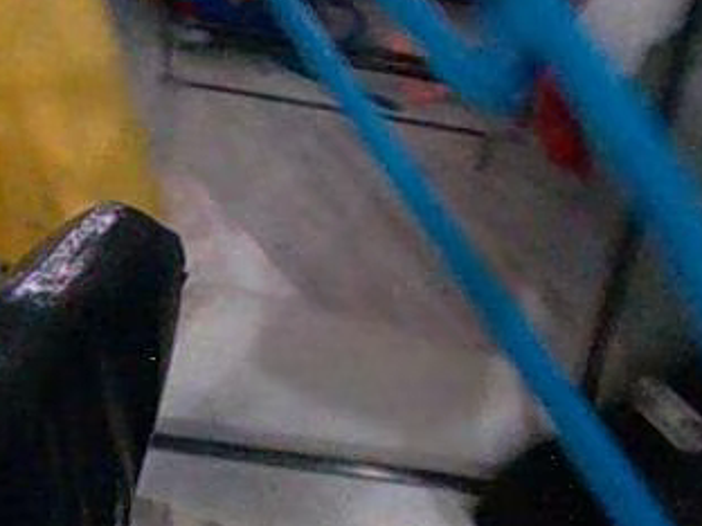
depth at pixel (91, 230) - 8.7 centimetres.
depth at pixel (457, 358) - 101.3 centimetres.
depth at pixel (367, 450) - 91.6 centimetres.
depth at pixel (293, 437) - 91.5 centimetres.
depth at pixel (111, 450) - 7.9 centimetres.
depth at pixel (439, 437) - 94.3 centimetres.
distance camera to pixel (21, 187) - 42.1 centimetres.
